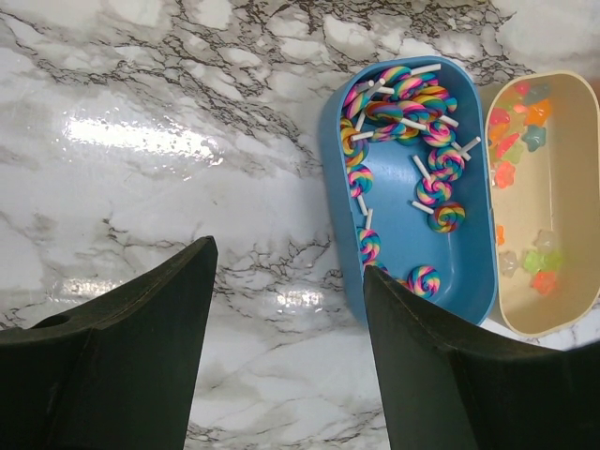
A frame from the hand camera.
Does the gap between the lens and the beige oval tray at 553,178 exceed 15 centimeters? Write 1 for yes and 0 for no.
1

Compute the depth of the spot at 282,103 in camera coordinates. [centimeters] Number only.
24.4

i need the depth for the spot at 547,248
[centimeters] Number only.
31.2

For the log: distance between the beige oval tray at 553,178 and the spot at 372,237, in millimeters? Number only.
172

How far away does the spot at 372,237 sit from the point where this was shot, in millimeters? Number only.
263

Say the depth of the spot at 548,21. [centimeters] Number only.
29.2

